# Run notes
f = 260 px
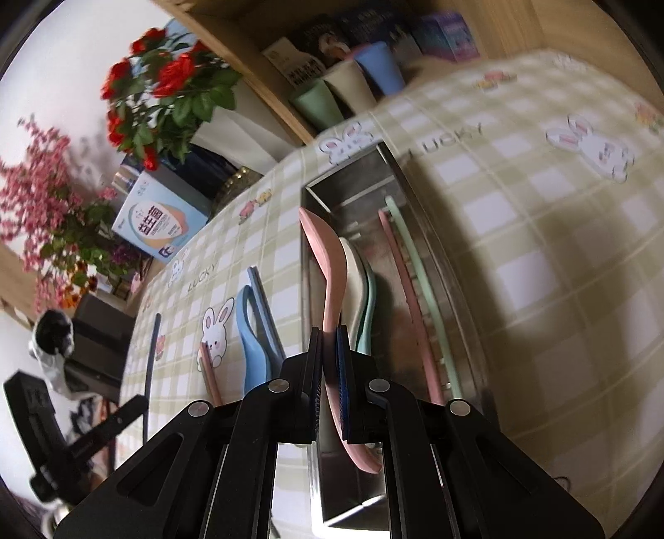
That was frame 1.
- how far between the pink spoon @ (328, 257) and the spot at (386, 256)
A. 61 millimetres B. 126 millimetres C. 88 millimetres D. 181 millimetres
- C
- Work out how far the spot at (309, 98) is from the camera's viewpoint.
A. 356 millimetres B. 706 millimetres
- A
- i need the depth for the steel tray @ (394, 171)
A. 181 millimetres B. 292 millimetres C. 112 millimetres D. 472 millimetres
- A
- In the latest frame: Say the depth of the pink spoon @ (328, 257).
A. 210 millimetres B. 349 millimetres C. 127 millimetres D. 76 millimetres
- C
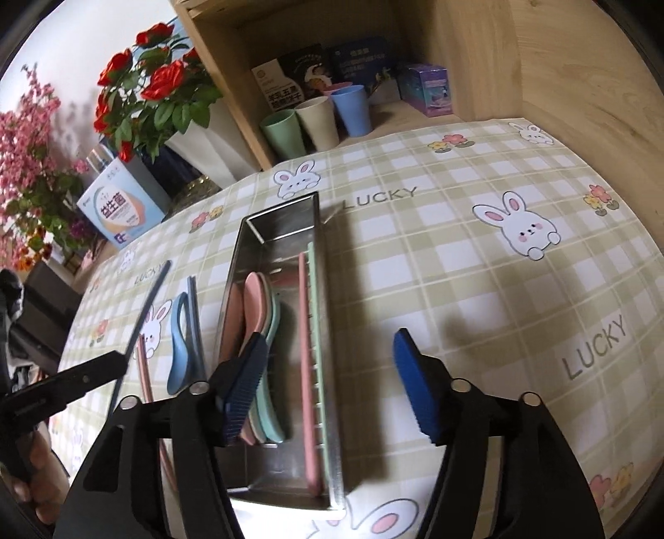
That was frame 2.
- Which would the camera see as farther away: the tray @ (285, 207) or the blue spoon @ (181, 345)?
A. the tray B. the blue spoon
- A
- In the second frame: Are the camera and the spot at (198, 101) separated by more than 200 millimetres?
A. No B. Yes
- B
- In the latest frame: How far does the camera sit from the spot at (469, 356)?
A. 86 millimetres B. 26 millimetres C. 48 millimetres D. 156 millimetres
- D
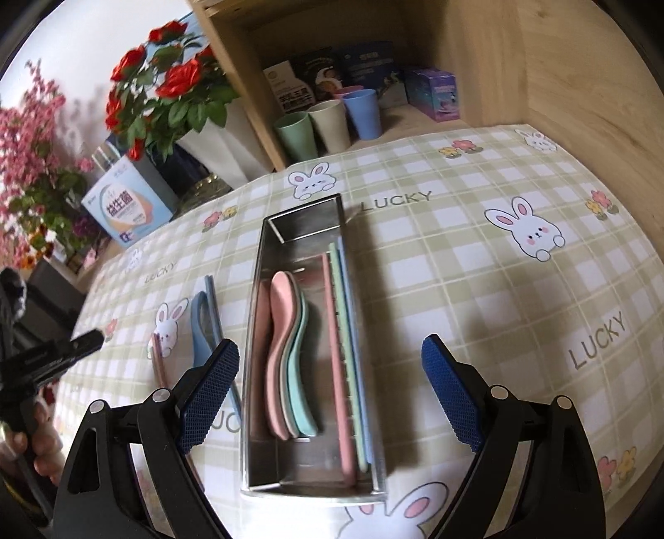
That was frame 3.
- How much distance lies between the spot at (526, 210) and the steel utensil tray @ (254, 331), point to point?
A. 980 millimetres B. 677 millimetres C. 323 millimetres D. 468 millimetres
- C
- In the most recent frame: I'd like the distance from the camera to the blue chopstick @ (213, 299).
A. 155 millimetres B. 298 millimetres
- B
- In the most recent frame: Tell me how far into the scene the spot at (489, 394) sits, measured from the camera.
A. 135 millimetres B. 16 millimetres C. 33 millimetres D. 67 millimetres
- D
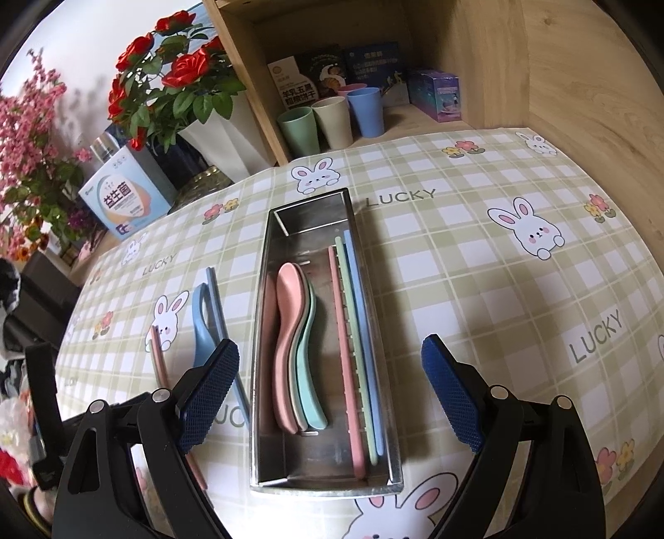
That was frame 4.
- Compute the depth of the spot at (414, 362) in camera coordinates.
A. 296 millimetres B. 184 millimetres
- B
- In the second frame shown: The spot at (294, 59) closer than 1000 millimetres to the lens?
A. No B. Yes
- B
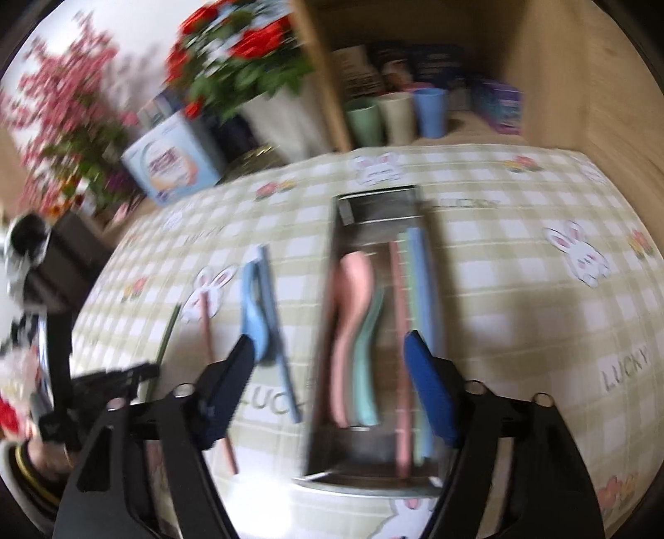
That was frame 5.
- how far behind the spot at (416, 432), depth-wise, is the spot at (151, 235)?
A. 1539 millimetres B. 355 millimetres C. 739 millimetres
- B
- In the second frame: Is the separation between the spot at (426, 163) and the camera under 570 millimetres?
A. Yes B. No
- A
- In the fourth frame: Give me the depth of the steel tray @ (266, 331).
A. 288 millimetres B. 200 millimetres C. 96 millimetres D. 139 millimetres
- B
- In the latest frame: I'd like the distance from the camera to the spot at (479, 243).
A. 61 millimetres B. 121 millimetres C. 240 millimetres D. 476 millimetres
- C
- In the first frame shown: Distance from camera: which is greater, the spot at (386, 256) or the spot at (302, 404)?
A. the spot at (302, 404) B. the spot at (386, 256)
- B
